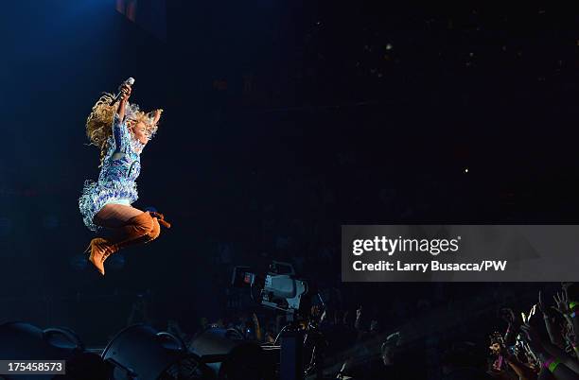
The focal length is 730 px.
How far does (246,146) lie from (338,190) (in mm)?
1775

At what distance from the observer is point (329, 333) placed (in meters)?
7.85

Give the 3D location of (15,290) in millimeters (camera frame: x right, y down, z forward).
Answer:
(-4199, 1545, 11211)

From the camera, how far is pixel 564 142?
487 inches

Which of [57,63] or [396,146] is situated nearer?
[57,63]

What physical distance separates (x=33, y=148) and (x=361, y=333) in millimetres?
6204

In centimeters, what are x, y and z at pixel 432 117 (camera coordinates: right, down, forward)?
(250, -126, 1277)

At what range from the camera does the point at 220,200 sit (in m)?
12.4

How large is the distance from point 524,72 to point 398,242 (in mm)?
3703

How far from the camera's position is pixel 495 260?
11.1 meters

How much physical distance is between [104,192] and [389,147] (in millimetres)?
7443

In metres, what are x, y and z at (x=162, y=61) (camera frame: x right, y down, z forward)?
(-2.05, -2.06, 11.76)

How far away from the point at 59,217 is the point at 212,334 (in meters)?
6.66

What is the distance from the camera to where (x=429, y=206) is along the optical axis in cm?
1211

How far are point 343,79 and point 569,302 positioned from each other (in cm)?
972

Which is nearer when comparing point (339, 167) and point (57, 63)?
point (57, 63)

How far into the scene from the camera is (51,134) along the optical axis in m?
11.4

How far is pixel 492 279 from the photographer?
36.6ft

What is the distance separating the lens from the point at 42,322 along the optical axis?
1100 centimetres

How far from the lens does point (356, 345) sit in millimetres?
7898
